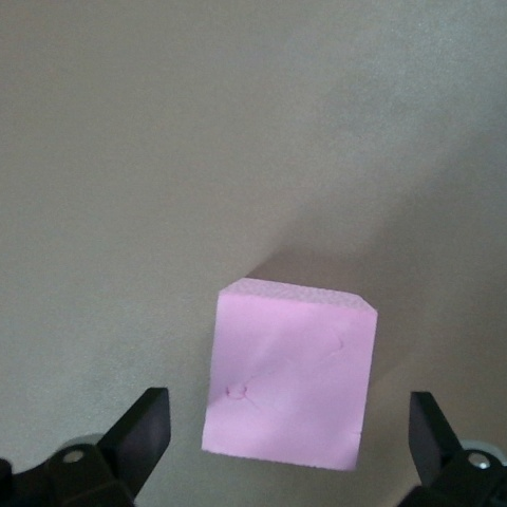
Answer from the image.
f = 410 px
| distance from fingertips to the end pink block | 3.3 cm |
